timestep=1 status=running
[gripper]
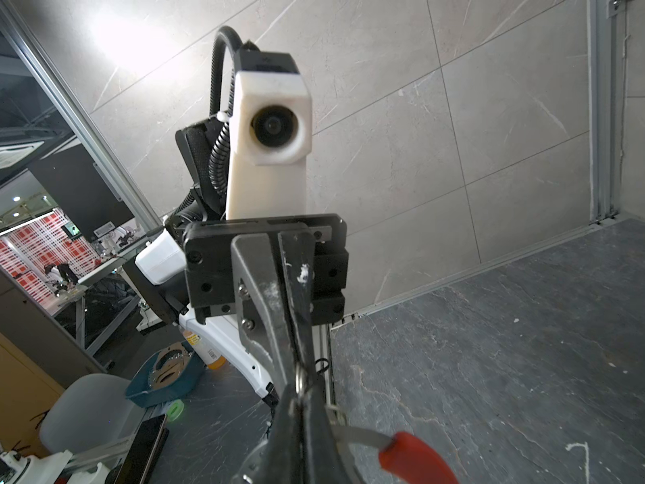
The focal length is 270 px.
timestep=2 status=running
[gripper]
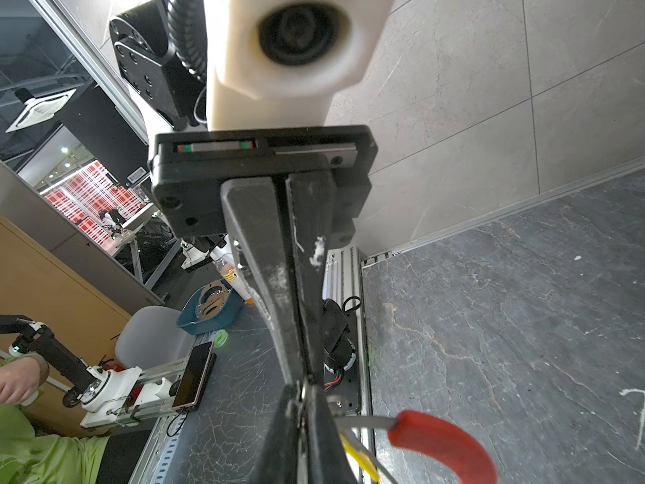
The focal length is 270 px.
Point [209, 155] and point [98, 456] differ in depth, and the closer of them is point [209, 155].
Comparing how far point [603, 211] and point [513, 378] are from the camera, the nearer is point [513, 378].
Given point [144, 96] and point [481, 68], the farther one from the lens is point [481, 68].
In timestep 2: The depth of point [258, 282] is 10.0 cm.
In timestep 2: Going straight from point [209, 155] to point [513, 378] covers 48.6 cm.
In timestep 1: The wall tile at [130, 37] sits 52.1 cm from the camera.
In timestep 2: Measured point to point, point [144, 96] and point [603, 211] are 71.1 cm apart.
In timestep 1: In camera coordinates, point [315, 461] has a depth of 6.2 cm.
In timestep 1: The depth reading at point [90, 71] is 53.9 cm.
